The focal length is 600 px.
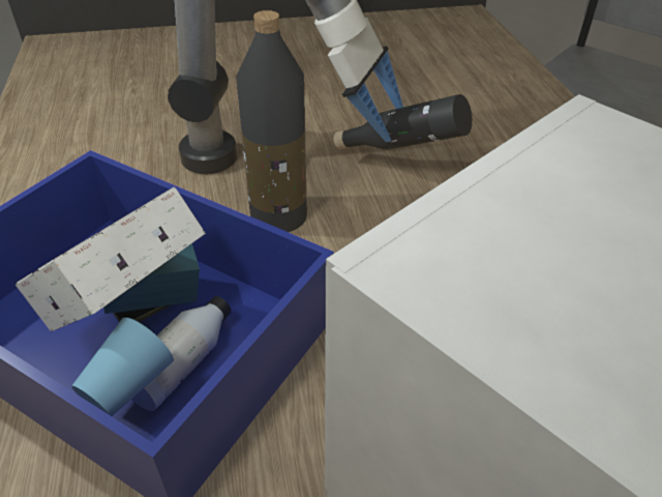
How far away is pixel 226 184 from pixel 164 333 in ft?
1.205

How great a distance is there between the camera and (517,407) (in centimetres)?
30.2

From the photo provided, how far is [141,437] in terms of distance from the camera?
1.709 feet

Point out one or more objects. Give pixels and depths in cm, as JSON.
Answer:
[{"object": "box", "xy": [111, 261], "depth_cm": 59.6}, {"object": "cup", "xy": [122, 367], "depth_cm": 58.3}, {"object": "bottle", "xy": [273, 127], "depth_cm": 77.8}]

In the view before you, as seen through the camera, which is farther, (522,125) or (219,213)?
(522,125)

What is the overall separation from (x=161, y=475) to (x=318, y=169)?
61.0cm

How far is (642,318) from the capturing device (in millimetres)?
346

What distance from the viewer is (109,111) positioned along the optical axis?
1160mm

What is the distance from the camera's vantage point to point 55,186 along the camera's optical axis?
2.639ft

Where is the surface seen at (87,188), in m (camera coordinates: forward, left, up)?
(0.854, 0.347, 0.085)

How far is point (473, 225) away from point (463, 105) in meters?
0.514

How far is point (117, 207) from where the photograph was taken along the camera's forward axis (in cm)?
88.2

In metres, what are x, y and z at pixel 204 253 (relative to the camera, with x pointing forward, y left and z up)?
(0.830, 0.175, -0.006)

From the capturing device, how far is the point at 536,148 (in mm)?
476

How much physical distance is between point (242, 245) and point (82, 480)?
32.0 centimetres

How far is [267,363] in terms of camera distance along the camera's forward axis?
0.647 meters

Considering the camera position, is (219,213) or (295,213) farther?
(295,213)

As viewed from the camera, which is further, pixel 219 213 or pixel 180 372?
pixel 219 213
